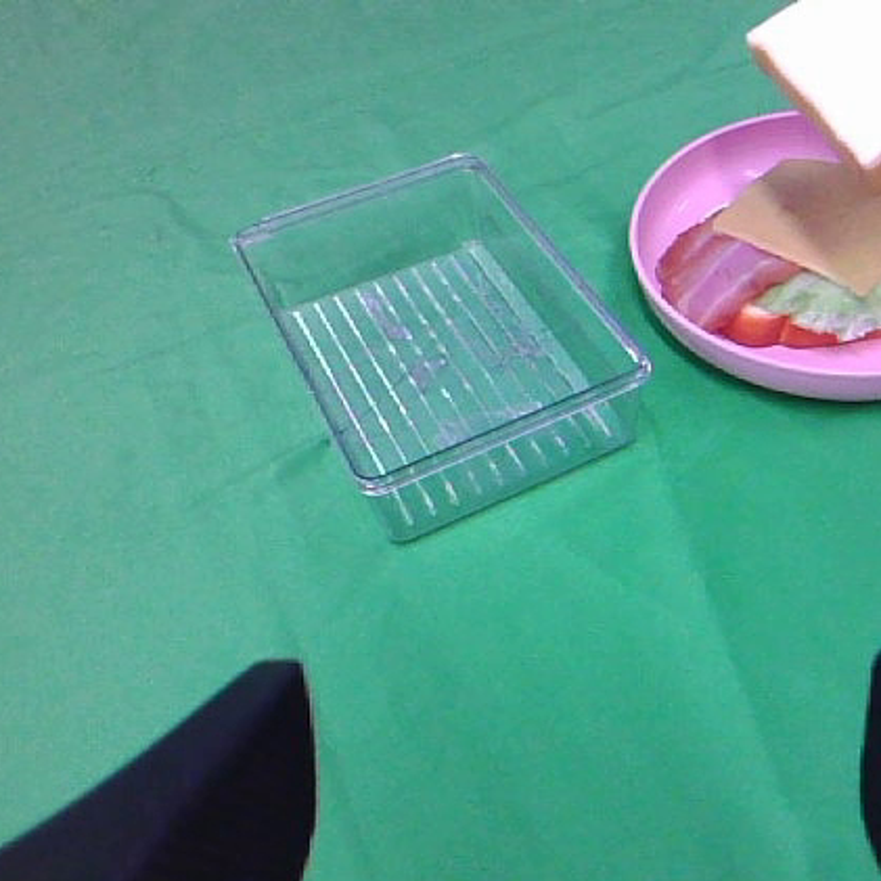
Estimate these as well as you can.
I need the approach-axis distance from the fingertips to the bacon at (710, 273). [centimetres] Tell me briefly.
Approximately 40.1 cm.
Which side would I find the bacon at (710, 273) on relative to my fingers, left or right? Tell me briefly.
Easy: right.
